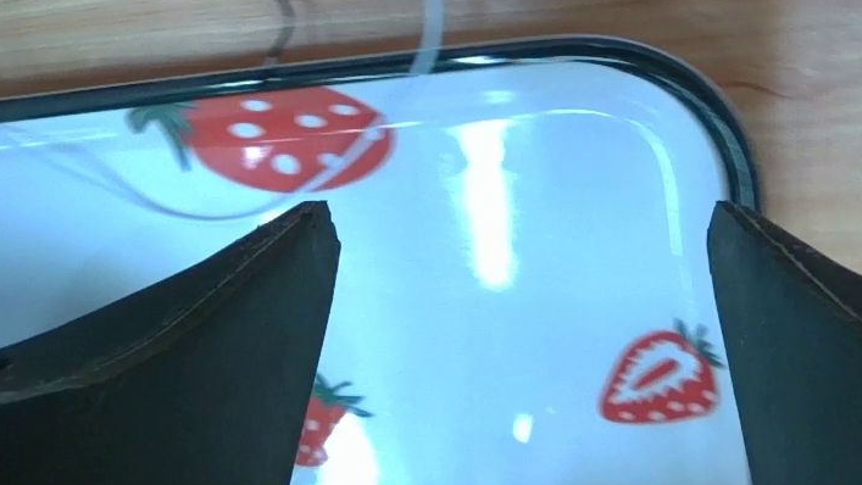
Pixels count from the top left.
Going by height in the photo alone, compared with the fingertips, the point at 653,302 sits lower.
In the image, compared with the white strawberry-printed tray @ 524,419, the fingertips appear higher.
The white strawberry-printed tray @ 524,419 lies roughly 5 in from the fingertips.
